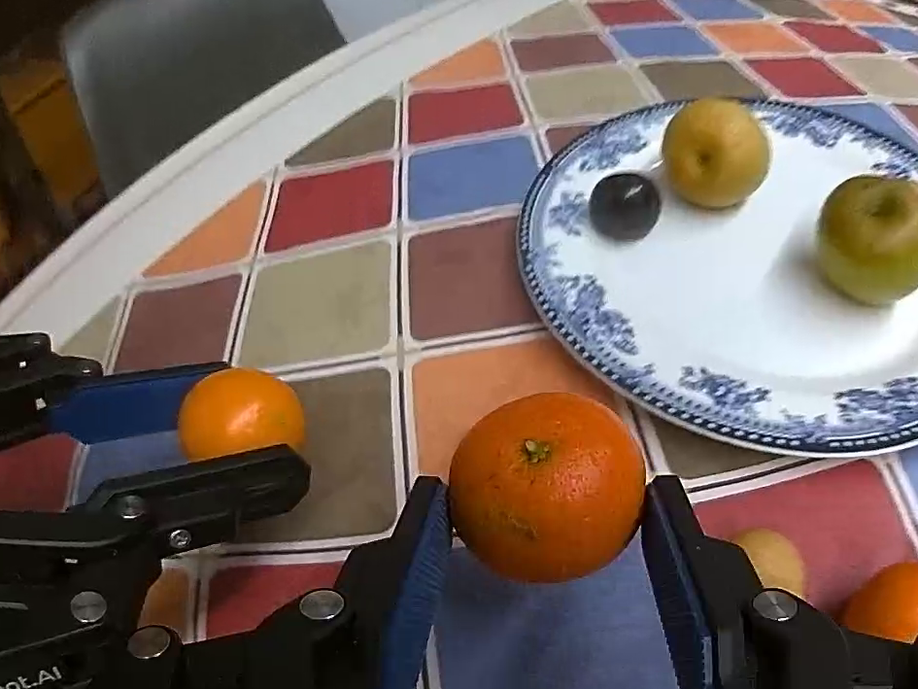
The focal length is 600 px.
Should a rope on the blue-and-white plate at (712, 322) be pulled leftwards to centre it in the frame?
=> yes
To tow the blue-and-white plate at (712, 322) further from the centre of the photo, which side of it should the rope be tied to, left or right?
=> right
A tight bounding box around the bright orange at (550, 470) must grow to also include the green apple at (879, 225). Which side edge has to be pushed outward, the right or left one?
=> right
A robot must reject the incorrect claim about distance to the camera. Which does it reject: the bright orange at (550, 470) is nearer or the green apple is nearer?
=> the green apple is nearer
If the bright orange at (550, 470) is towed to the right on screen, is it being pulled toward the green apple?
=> yes
